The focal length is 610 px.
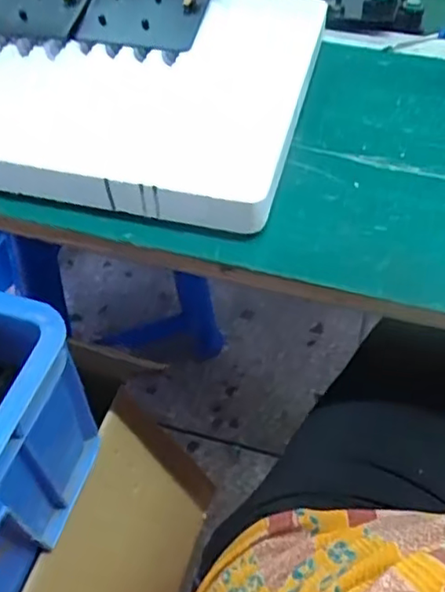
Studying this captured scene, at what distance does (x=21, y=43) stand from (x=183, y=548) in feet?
1.741

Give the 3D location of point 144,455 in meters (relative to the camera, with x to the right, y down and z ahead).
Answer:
(-0.080, 0.165, 0.630)

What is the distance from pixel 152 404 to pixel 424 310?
0.815 meters

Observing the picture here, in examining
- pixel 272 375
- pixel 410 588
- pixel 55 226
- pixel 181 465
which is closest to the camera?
pixel 410 588

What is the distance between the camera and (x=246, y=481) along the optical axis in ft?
3.546

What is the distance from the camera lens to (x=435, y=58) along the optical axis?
57.9 cm

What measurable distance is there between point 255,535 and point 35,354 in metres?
0.198

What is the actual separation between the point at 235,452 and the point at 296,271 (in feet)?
2.475

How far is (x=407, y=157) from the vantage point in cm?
48.1

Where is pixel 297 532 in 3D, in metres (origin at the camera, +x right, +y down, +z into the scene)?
(0.050, 0.159, 0.409)

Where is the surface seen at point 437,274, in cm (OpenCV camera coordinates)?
(14.5, -1.5, 40.9)

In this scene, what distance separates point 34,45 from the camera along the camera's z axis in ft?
1.722

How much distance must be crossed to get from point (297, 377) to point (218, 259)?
0.891m

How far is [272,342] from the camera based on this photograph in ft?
4.034

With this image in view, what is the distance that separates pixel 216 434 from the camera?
1133mm

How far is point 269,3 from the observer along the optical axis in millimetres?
574

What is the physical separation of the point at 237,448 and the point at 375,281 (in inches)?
29.72

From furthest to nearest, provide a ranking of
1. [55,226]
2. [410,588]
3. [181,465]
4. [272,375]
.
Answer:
1. [272,375]
2. [181,465]
3. [55,226]
4. [410,588]

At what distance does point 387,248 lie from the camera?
1.384ft

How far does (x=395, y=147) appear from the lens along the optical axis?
0.488m

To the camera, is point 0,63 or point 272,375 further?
point 272,375

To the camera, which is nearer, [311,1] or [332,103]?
[332,103]
